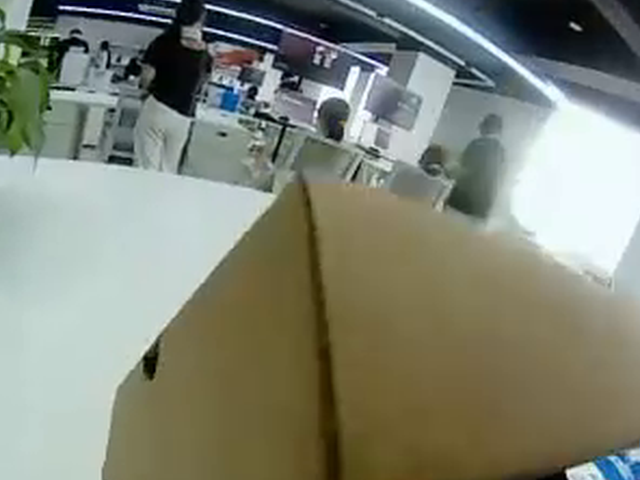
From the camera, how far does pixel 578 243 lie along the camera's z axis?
14.089 feet

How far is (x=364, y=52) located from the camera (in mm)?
6026

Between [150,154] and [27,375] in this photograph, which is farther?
[150,154]

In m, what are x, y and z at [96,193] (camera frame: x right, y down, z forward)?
(-0.372, -0.098, 0.715)

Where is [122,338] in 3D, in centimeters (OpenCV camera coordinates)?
(-16.8, 7.9, 35.5)

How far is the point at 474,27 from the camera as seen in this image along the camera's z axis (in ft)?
13.782

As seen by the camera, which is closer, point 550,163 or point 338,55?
point 338,55

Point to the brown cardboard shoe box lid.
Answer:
[440, 379]

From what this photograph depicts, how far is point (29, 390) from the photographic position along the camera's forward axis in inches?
10.11

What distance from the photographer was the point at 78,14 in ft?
16.890

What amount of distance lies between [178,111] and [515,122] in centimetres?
412.7

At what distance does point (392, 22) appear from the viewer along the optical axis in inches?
195.30

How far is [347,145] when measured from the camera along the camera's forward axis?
107.62 inches

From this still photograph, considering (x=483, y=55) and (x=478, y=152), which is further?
(x=483, y=55)

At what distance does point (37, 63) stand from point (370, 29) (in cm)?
574.9

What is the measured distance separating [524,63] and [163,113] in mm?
3775

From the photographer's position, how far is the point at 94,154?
2.979 metres

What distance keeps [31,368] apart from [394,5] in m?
5.185
